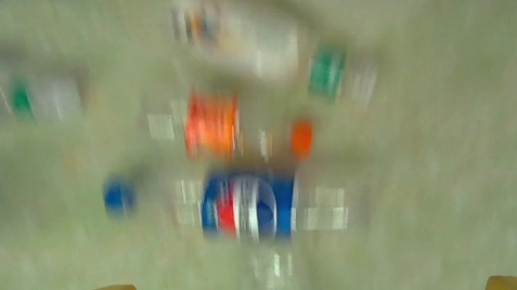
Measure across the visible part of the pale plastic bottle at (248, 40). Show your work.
True span ≈ 19.7 cm
Opposite edges: (173, 13), (375, 85)
Span in pixels = sqrt((375 - 173)^2 + (85 - 13)^2) = 214 px
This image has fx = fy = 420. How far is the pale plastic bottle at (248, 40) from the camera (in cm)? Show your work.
Distance = focal length * true span / span in pixels = 420 * 19.7 / 214 = 38.7 cm
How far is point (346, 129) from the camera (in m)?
0.42
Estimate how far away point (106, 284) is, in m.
0.40
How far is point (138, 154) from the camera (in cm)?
42.7
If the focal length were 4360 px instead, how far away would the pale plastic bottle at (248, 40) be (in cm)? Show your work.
Distance = focal length * true span / span in pixels = 4360 * 19.7 / 214 = 401.4 cm
